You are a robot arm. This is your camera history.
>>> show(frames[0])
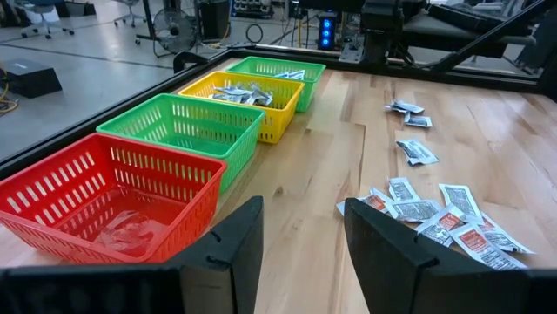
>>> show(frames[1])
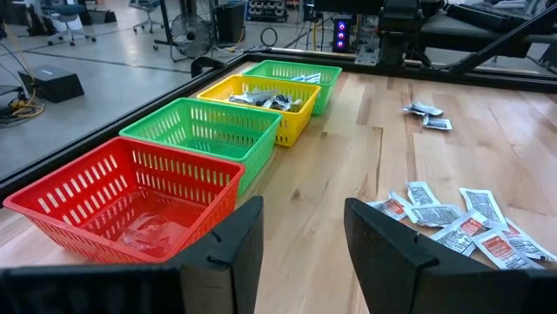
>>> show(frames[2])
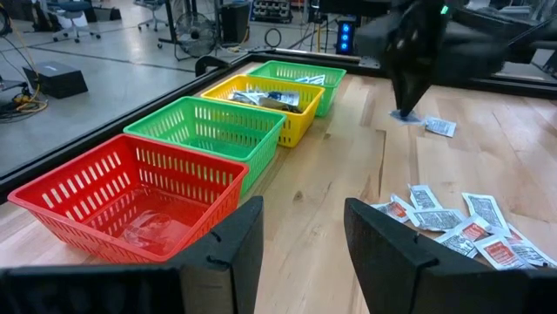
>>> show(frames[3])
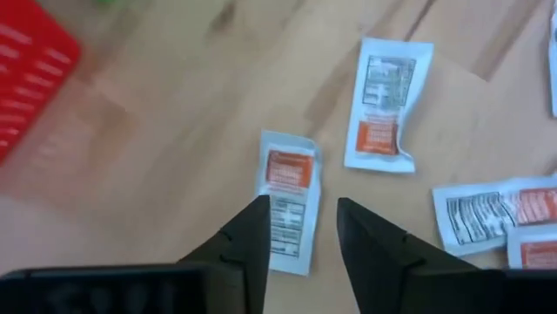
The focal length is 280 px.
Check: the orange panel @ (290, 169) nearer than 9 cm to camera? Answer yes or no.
no
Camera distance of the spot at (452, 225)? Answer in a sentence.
I'd say 13.1 cm.
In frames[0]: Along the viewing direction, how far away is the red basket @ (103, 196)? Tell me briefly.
Estimated at 30.1 cm.
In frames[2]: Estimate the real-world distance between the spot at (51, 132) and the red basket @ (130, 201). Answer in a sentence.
I get 237.9 cm.
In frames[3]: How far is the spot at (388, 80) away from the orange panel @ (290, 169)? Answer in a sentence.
It's about 6.4 cm.
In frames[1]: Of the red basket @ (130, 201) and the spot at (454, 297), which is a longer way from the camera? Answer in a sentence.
The red basket @ (130, 201) is the farther one.
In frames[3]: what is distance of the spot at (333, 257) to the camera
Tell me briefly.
13.2 cm.
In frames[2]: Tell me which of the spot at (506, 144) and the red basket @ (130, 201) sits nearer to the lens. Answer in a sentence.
The nearer one is the red basket @ (130, 201).
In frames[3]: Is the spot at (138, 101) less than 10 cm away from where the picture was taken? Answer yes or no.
no
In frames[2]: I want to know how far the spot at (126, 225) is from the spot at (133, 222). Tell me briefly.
About 0.7 cm, straight-line.
